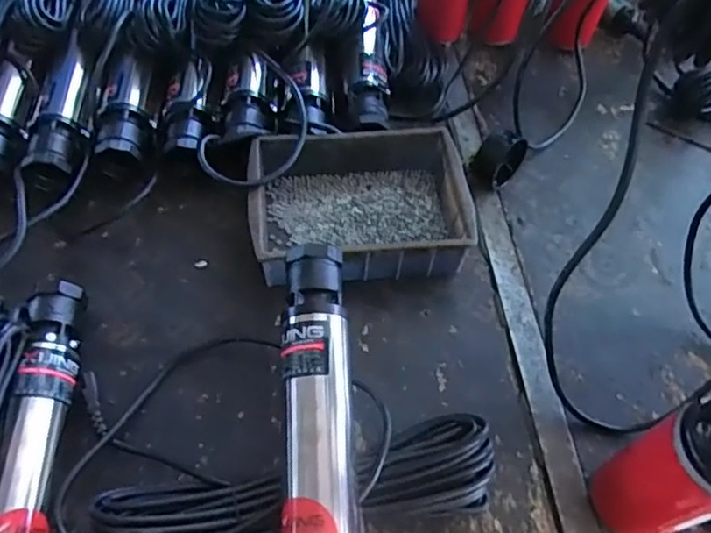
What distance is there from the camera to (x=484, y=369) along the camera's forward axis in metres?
0.654

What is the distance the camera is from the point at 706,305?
715mm

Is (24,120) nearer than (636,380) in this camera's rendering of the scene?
No

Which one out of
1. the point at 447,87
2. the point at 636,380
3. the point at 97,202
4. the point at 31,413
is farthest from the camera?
the point at 447,87

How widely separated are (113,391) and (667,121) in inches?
33.55

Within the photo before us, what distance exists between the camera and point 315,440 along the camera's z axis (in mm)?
503

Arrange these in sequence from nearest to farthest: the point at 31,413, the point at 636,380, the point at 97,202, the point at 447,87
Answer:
1. the point at 31,413
2. the point at 636,380
3. the point at 97,202
4. the point at 447,87

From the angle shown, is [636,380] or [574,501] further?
[636,380]

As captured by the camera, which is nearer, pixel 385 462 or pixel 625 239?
pixel 385 462

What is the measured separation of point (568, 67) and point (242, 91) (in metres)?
0.516

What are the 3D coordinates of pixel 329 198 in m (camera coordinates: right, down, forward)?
(-0.033, -0.086, 0.762)

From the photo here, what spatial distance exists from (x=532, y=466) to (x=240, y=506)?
28.5 cm

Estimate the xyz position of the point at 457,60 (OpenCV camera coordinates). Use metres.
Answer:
(0.154, -0.312, 0.914)

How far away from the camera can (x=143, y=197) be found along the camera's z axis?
2.435 ft

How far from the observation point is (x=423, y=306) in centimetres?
69.7

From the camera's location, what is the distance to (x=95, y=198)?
29.20 inches

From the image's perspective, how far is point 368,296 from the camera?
0.693 m

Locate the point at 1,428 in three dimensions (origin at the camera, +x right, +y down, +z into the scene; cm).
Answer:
(-30.8, 14.0, 52.6)

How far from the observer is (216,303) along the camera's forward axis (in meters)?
0.695

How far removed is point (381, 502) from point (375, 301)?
228 millimetres

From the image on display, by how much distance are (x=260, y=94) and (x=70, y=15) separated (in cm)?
29.1

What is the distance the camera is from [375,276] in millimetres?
694

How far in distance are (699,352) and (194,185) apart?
2.074 feet
